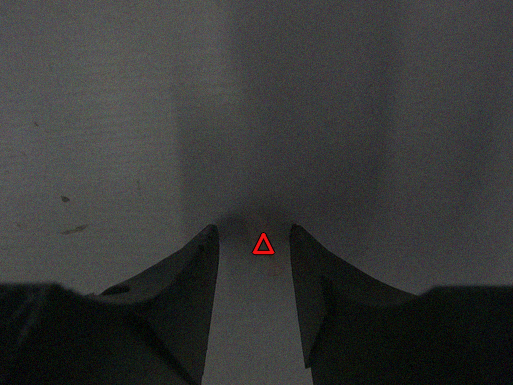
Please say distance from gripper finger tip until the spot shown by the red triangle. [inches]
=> 0.4 in
